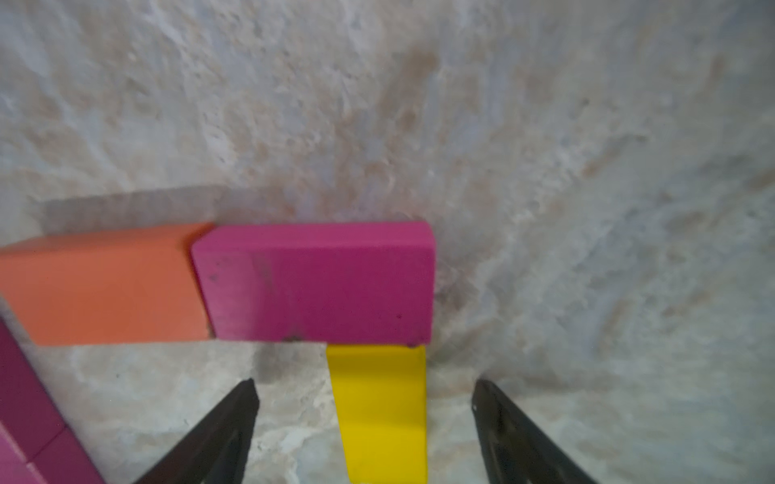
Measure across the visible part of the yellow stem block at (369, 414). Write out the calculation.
True span ≈ 3.1 cm
Edges: (337, 415), (426, 413)
Apparent span = sqrt((426 - 337)^2 + (415 - 413)^2) = 89 px
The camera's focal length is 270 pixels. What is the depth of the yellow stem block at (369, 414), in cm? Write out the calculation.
Distance from the camera = focal length * true span / apparent span = 270 * 3.1 / 89 = 9.4 cm
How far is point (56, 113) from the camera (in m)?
0.075
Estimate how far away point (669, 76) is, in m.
0.064
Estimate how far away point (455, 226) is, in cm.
8.1
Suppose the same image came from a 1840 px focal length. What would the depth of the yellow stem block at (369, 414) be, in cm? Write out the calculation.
Distance from the camera = focal length * true span / apparent span = 1840 * 3.1 / 89 = 64.1 cm
